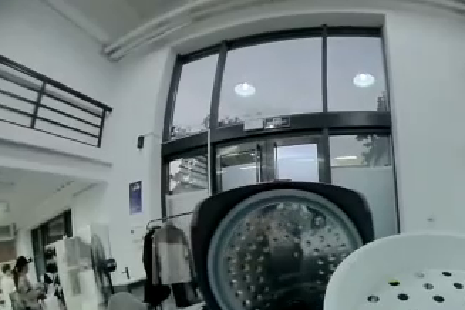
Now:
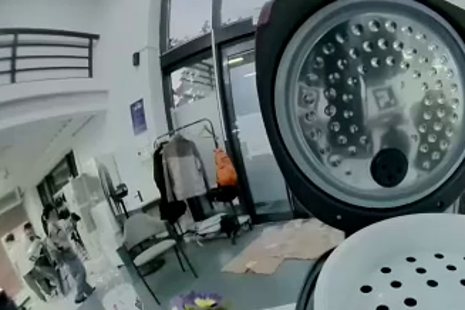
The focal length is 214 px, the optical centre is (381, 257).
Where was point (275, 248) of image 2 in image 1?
out of view
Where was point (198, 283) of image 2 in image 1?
out of view
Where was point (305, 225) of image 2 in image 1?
out of view
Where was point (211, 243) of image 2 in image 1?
out of view
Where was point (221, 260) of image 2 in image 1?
out of view
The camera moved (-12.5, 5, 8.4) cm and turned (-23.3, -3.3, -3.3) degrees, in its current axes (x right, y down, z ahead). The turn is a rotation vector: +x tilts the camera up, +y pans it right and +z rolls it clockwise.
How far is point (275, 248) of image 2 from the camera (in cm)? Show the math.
In image 1: out of view, so can't triangulate
Estimated depth ≈ 221.5 cm
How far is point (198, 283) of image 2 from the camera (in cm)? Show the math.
In image 1: out of view, so can't triangulate
Estimated depth ≈ 170.5 cm
